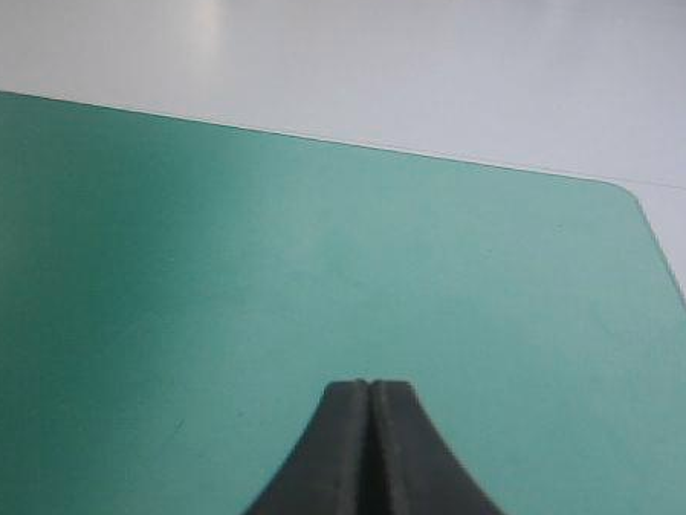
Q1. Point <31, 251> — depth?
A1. Around 0.576 m.

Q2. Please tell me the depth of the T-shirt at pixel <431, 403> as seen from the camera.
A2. No T-shirt in view.

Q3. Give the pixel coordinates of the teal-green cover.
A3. <173, 304>

